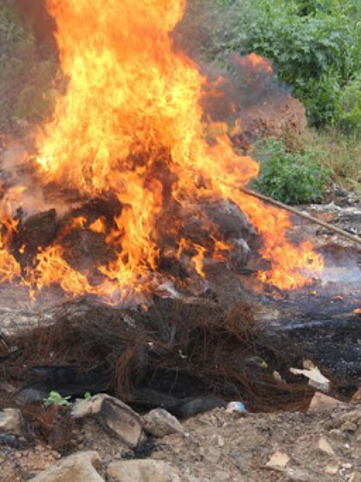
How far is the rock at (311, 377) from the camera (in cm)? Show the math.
Endpoints: (292, 367), (326, 391)
Physical span ≈ 24.7 cm
Span in pixels = √((326 - 292)² + (391 - 367)²) = 42 px
Focal length ≈ 790 px
Distance = focal length × physical span / span in pixels = 790 × 24.7 / 42 = 464.6 cm
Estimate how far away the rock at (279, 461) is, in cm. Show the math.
Endpoints: (267, 461), (289, 461)
Physical span ≈ 10.2 cm
Span in pixels = 289 - 267 = 22 px
Distance = focal length × physical span / span in pixels = 790 × 10.2 / 22 = 366.3 cm
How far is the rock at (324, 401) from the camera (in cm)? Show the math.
Endpoints: (308, 405), (346, 403)
Physical span ≈ 19.4 cm
Span in pixels = √((346 - 308)² + (405 - 403)²) = 38 px
Distance = focal length × physical span / span in pixels = 790 × 19.4 / 38 = 403.3 cm
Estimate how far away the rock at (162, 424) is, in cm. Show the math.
Endpoints: (142, 426), (183, 426)
Physical span ≈ 19.4 cm
Span in pixels = 183 - 142 = 41 px
Distance = focal length × physical span / span in pixels = 790 × 19.4 / 41 = 373.8 cm
